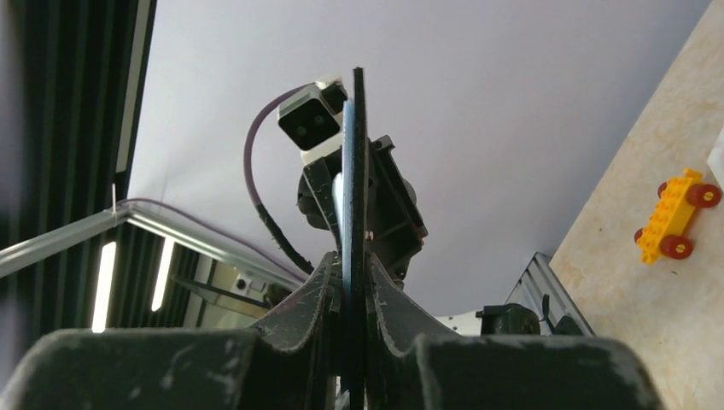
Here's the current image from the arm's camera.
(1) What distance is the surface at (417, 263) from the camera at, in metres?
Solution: From where the picture was taken, the surface at (417, 263) is about 0.829 m away.
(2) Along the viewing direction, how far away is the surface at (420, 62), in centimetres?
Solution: Relative to the camera, the surface at (420, 62) sits at a depth of 69.0 cm.
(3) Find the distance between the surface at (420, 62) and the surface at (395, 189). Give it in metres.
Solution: A string stretched from the surface at (420, 62) to the surface at (395, 189) would measure 0.487 m.
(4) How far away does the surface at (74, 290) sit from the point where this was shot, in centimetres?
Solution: Relative to the camera, the surface at (74, 290) sits at a depth of 266.8 cm.
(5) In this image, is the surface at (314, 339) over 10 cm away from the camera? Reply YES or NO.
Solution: NO
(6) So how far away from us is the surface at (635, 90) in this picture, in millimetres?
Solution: From the viewpoint of this photo, the surface at (635, 90) is 645 mm away.
